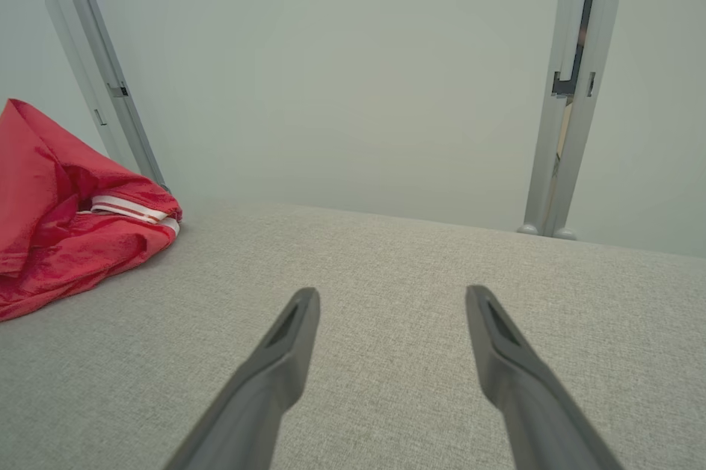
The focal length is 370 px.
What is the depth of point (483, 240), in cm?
41.3
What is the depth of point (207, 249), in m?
0.419
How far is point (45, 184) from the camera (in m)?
0.364
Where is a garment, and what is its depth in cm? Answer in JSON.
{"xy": [44, 225], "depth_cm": 36.0}
